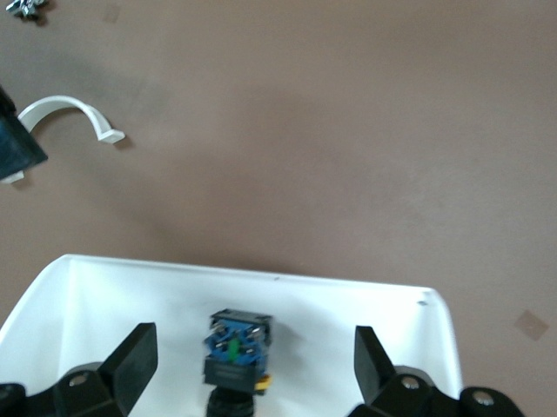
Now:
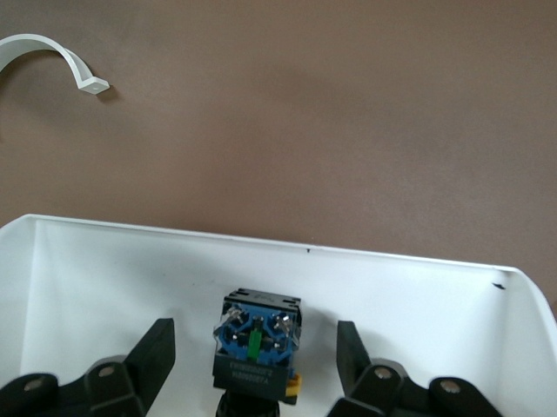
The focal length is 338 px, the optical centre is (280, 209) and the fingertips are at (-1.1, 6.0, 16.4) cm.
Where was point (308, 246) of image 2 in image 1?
[276, 275]
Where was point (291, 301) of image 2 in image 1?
[261, 318]
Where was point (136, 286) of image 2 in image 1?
[146, 310]
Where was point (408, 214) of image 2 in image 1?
[385, 240]
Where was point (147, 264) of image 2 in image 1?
[154, 292]
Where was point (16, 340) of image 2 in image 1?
[55, 351]
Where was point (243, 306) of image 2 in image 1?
[225, 321]
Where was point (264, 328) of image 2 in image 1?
[240, 338]
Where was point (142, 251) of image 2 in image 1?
[149, 282]
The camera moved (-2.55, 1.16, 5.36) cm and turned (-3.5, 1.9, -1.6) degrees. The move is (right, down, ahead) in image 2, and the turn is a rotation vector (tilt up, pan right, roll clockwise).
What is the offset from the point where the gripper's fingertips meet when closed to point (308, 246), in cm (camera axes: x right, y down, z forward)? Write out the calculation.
Same point in image 1: (276, 275)
Lens distortion: small
With the camera's turn undone = (276, 275) rotated by (3.5, -1.9, 1.6) degrees = (263, 254)
Disparity in x = 263 − 308 = -45 px
Pixels from centre = 263 − 280 = -17 px
Depth = (focal length × move right − pixels from centre × move ahead) / disparity = (338 × (-2.55) − (-17) × 5.36) / (-45) = (-861.9 − (-91.12)) / (-45) = -770.78 / (-45) = 17.1 cm
Right of the camera = (x − centre x) × depth / focal length = (308 − 280) × 17.1 / 338 = 1.4 cm
Down from the camera = (y − centre y) × depth / focal length = (246 − 209) × 17.1 / 338 = 1.9 cm
Offset = (right, down, depth) − fingertips = (1.4, 1.9, 17.1) − (-1.1, 6.0, 16.4) = (2.5, -4.1, 0.7) cm
If I closed now, would that point be between the fingertips? no
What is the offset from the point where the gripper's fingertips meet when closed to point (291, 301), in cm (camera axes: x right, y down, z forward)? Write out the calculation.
Same point in image 1: (261, 318)
Lens distortion: small
With the camera's turn undone = (261, 318) rotated by (3.5, -1.9, 1.6) degrees = (247, 295)
Disparity in x = 247 − 291 = -44 px
Pixels from centre = 247 − 280 = -33 px
Depth = (focal length × move right − pixels from centre × move ahead) / disparity = (338 × (-2.55) − (-33) × 5.36) / (-44) = (-861.9 − (-176.88)) / (-44) = -685.02 / (-44) = 15.6 cm
Right of the camera = (x − centre x) × depth / focal length = (291 − 280) × 15.6 / 338 = 0.5 cm
Down from the camera = (y − centre y) × depth / focal length = (301 − 209) × 15.6 / 338 = 4.2 cm
Offset = (right, down, depth) − fingertips = (0.5, 4.2, 15.6) − (-1.1, 6.0, 16.4) = (1.6, -1.8, -0.8) cm
If I closed now, would that point be between the fingertips? maybe
